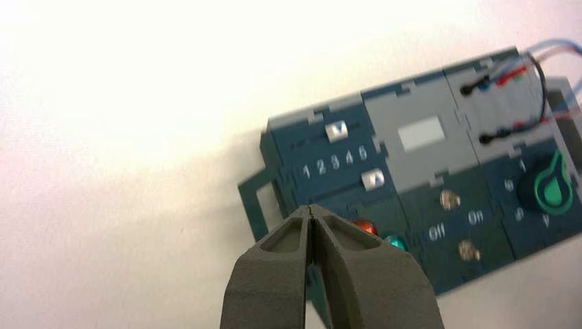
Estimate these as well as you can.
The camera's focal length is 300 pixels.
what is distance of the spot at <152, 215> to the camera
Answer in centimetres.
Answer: I'd estimate 34.5 centimetres.
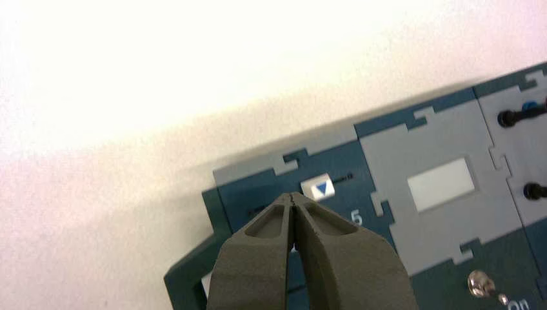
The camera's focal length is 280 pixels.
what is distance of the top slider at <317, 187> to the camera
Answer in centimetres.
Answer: I'd estimate 18.0 centimetres.
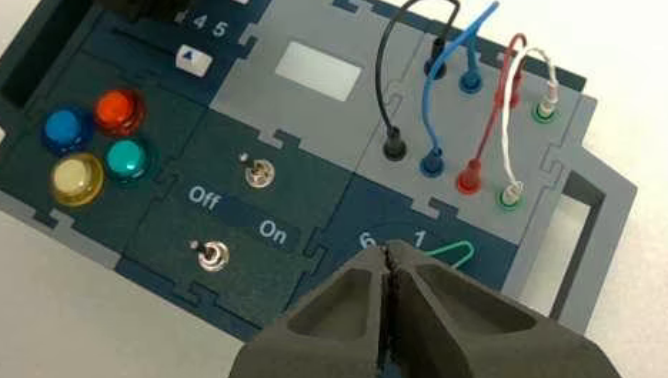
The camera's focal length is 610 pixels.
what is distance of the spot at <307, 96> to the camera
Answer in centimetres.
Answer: I'd estimate 36.2 centimetres.
